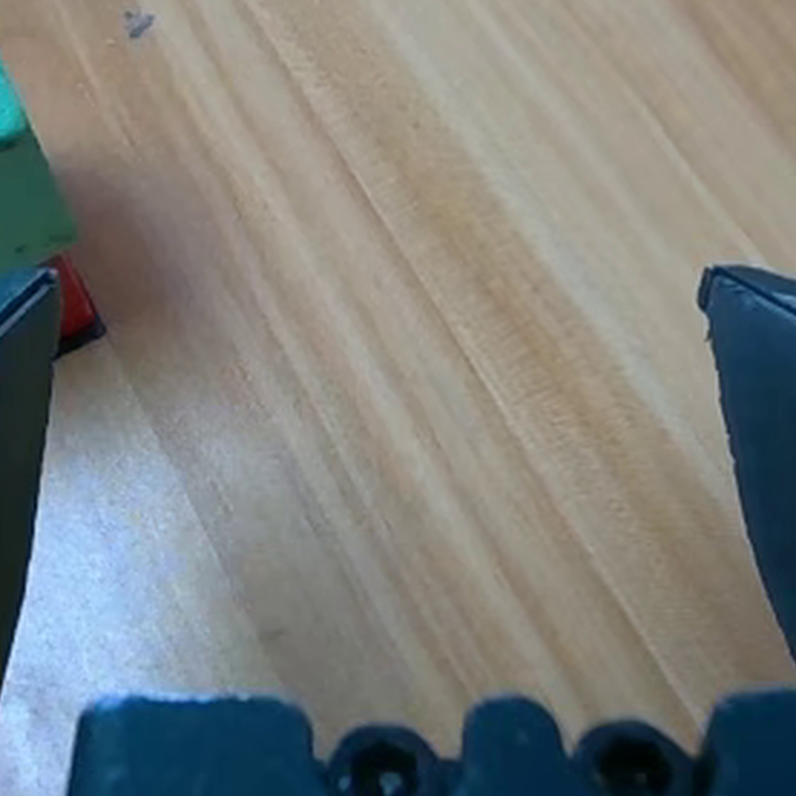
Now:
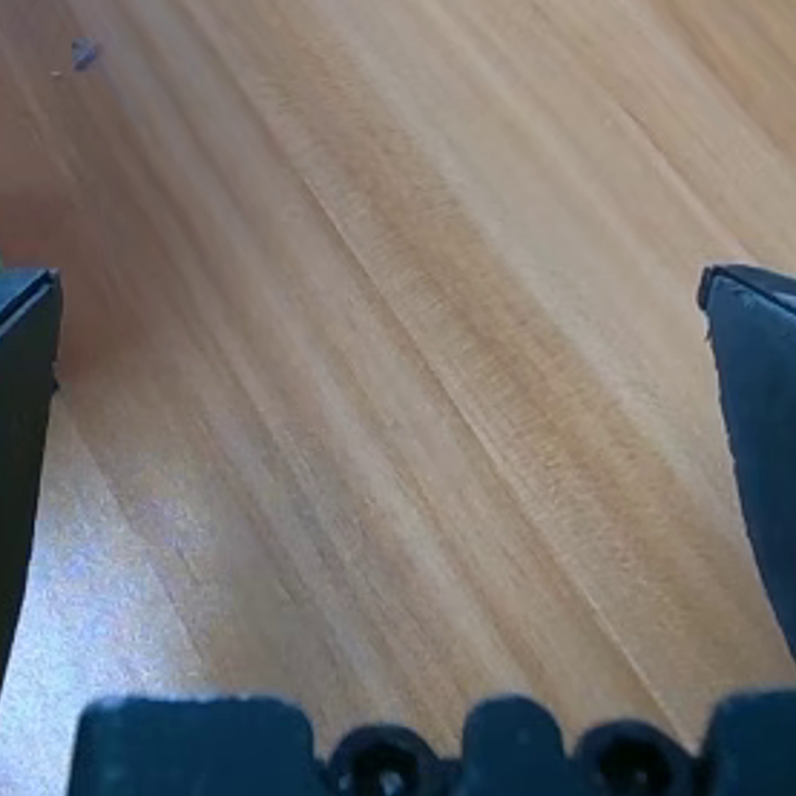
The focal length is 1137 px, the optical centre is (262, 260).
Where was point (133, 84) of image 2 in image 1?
[182, 53]
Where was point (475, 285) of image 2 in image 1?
[493, 253]
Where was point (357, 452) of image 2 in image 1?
[379, 401]
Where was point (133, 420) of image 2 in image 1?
[174, 364]
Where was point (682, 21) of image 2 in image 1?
[697, 15]
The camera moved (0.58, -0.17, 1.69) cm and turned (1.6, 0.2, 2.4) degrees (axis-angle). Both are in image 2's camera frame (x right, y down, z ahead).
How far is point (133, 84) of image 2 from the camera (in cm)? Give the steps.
In image 1: (182, 53)
Lens distortion: small
With the camera's turn undone = (182, 53) rotated by (-1.6, -0.2, -2.4) degrees = (170, 89)
Parallax in x = 170 - 133 = 37 px
Pixels from centre = 170 - 262 = -92 px
Depth = (focal length · move right - pixels from centre · move ahead) / parallax = (1137 · 0.58 - (-92) · 1.69) / 37 = (659.46 - (-155.48)) / 37 = 814.94 / 37 = 22.0 cm
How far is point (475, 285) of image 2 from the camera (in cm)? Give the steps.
In image 1: (493, 253)
Lens distortion: small
With the camera's turn undone = (493, 253) rotated by (-1.6, -0.2, -2.4) degrees = (489, 275)
Parallax in x = 489 - 475 = 14 px
Pixels from centre = 489 - 262 = 227 px
Depth = (focal length · move right - pixels from centre · move ahead) / parallax = (1137 · 0.58 - 227 · 1.69) / 14 = (659.46 - 383.63) / 14 = 275.83 / 14 = 19.7 cm
